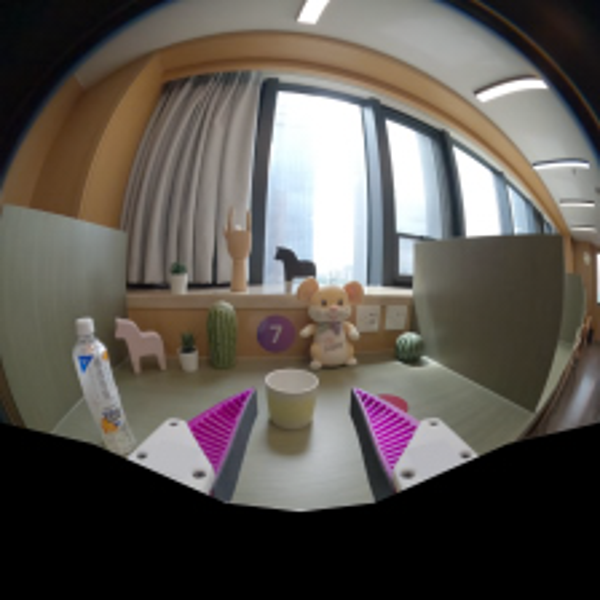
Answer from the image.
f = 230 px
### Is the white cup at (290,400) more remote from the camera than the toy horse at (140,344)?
no

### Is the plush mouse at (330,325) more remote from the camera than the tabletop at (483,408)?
yes

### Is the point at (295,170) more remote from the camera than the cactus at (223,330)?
yes

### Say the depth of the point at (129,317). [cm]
61.7 centimetres

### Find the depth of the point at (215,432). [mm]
93 millimetres

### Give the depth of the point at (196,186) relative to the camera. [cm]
85.1 centimetres

